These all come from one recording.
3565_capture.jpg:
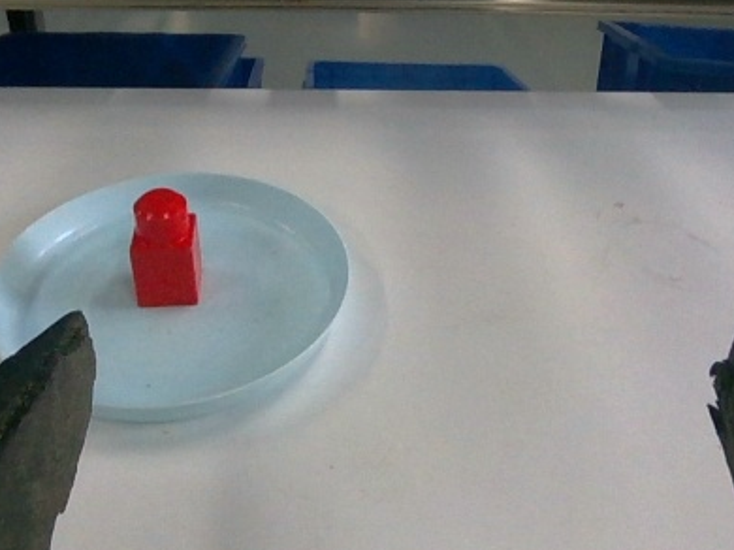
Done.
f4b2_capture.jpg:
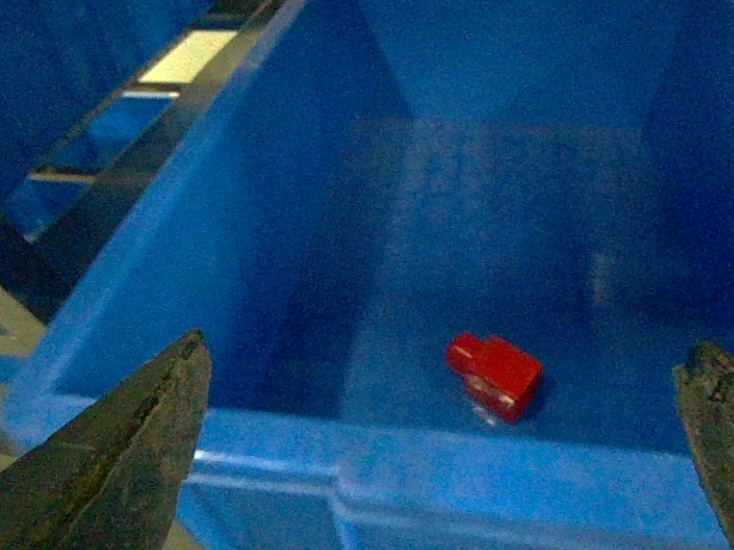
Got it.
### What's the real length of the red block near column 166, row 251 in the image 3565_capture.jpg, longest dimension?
61 mm

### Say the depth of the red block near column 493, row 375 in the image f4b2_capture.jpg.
346 mm

